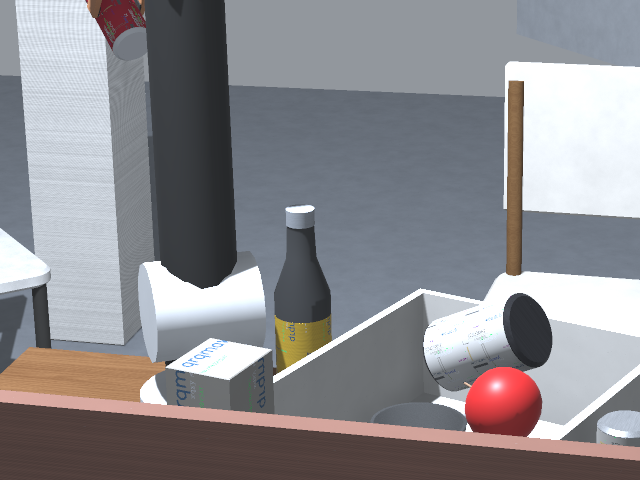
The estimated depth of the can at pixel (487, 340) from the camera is 1.74 m.
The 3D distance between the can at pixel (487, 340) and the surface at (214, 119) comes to 0.36 m.
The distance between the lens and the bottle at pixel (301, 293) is 1.90 m.
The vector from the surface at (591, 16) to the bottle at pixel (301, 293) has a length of 5.11 m.
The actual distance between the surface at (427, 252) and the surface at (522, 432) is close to 3.12 m.
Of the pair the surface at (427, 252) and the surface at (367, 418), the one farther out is the surface at (427, 252).
